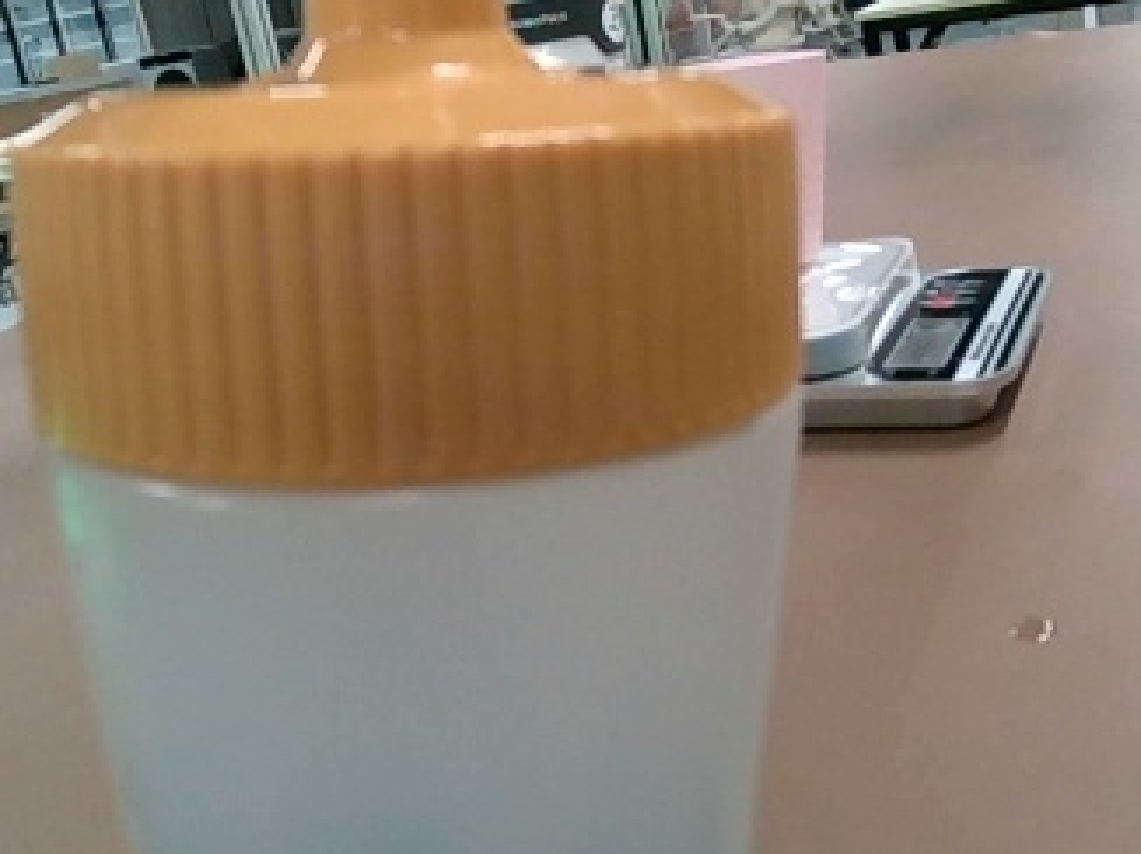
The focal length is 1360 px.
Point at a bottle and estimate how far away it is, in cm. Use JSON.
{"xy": [411, 327], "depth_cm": 7.3}
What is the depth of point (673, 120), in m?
0.08
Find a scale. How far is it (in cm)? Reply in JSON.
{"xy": [908, 351], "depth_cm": 48.0}
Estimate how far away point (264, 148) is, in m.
0.07
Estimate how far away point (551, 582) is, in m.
0.08
